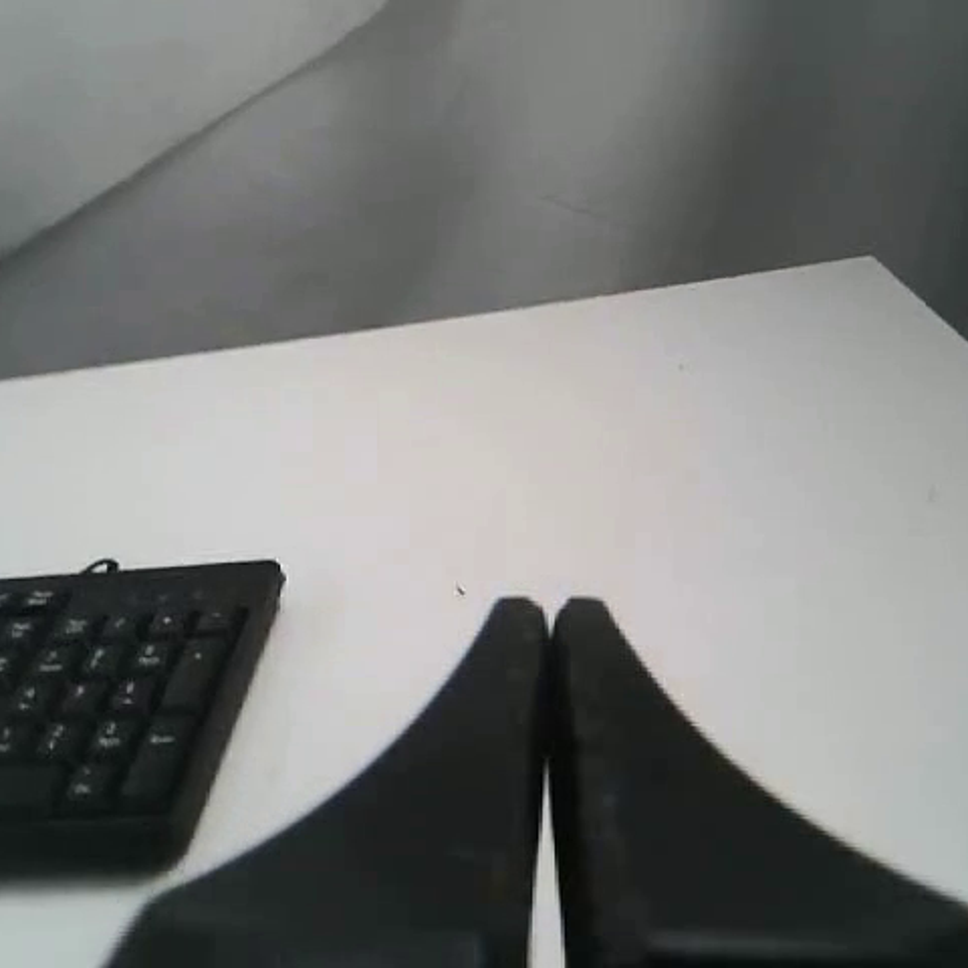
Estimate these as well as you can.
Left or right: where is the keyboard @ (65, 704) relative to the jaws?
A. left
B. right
A.
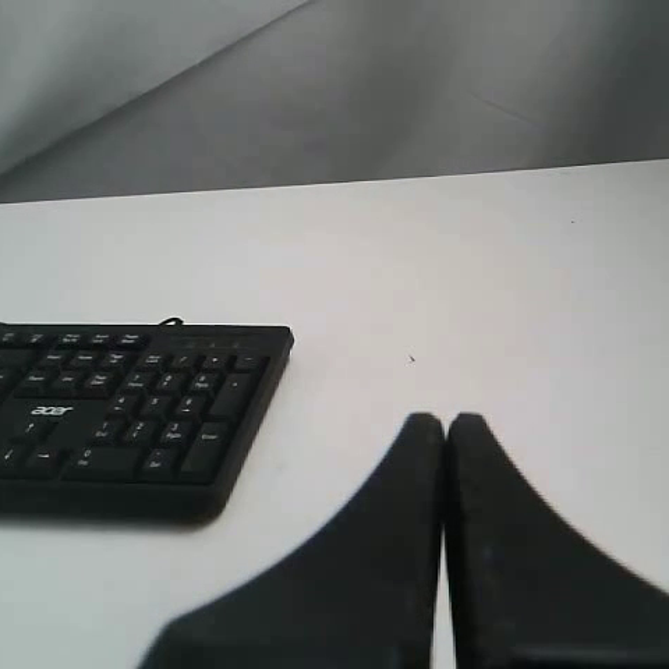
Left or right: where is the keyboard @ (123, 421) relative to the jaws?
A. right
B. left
B.
